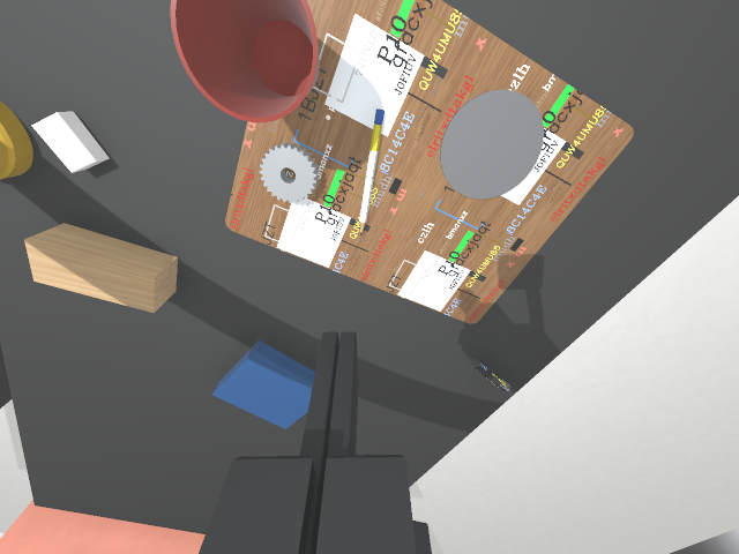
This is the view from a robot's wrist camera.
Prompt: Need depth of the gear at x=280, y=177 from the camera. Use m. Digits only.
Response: 0.306

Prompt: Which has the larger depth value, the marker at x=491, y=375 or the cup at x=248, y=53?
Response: marker

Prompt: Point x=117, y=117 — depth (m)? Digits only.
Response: 0.296

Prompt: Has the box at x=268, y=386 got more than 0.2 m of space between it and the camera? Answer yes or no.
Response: Yes.

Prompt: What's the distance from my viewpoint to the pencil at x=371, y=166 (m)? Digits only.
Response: 0.312

